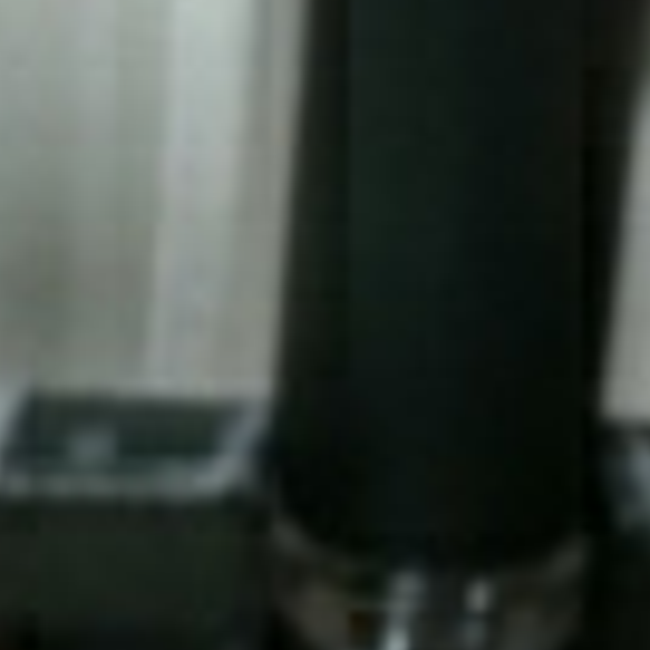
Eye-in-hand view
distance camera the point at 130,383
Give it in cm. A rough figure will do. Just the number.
12
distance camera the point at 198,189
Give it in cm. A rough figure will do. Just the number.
10
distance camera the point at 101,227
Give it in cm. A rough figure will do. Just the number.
12
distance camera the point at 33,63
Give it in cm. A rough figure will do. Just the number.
11
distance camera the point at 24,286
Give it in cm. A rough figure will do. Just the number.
12
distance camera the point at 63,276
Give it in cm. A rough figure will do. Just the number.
12
